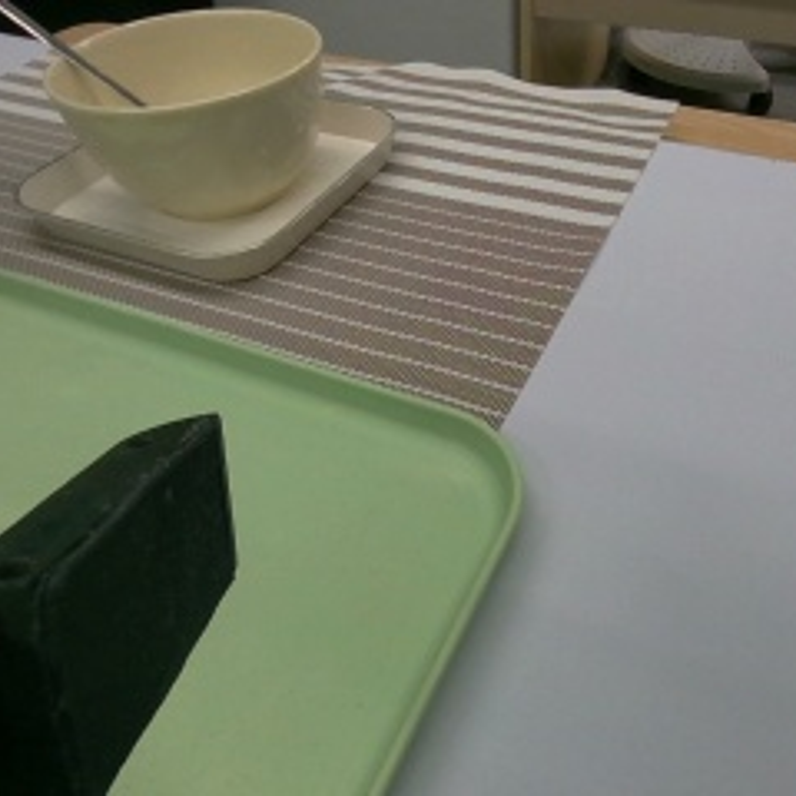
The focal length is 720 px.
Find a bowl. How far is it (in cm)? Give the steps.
Location: (207, 150)
Endpoints: (61, 114), (316, 114)
Size in pixels = 316 − 61 = 255 px
Real size ≈ 10.3 cm
Depth = focal length × real size ÷ size in pixels = 720 × 10.3 ÷ 255 = 29.1 cm
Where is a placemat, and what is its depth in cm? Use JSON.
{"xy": [422, 290], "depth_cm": 30.5}
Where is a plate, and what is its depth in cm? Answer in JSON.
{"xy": [227, 250], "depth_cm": 32.5}
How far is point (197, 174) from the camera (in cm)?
30.9
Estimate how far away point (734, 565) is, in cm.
20.9
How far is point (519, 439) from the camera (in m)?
0.25
